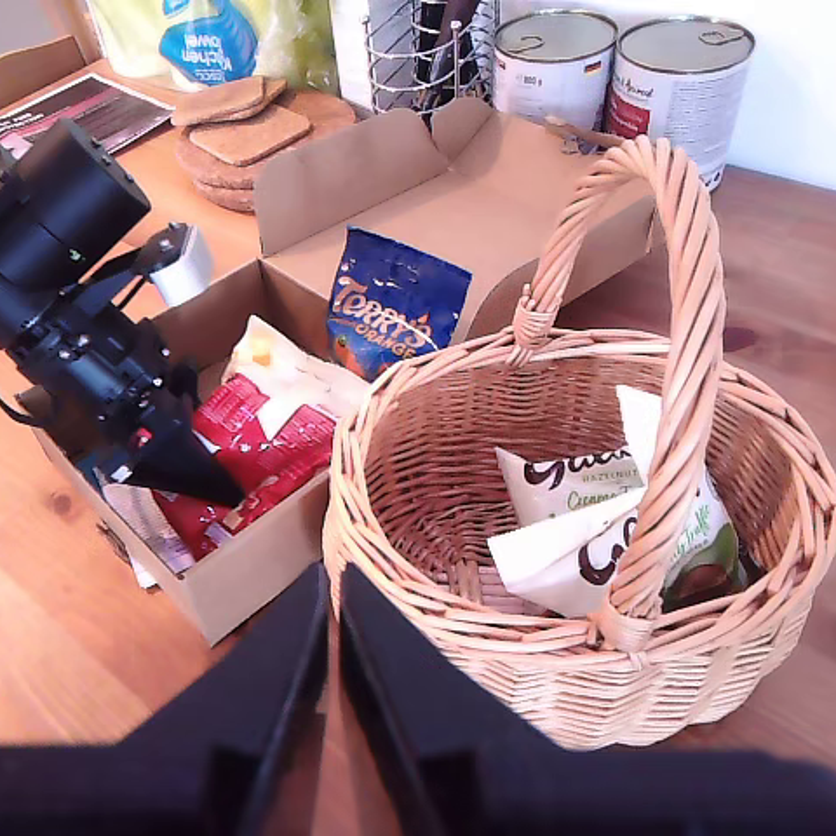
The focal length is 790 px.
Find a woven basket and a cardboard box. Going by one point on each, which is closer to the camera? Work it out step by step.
Woven basket: at (627, 674), depth ≈ 29.3 cm
Cardboard box: at (472, 192), depth ≈ 63.6 cm
Compare the depths: 29.3 < 63.6
Closer to the camera: woven basket
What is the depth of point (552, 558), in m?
0.311
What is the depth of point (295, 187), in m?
0.592
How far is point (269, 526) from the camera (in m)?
0.405
